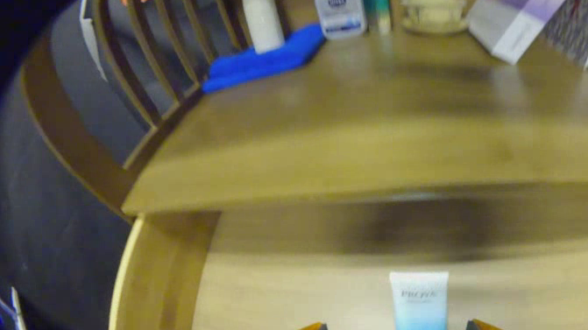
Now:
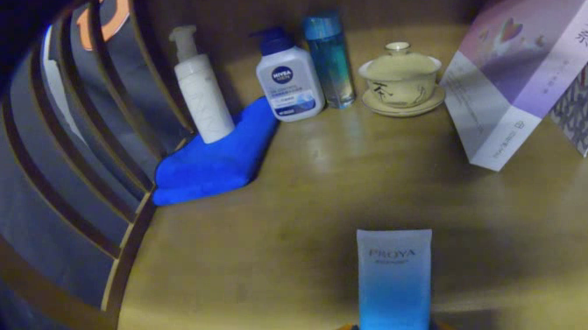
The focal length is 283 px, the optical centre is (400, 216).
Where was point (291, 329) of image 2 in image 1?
[335, 136]
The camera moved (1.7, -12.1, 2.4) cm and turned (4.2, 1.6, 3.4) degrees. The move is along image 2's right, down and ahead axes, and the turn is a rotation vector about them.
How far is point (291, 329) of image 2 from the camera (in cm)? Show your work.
In image 1: (335, 136)
Lens distortion: too large to triangulate
Depth ≈ 14.8 cm
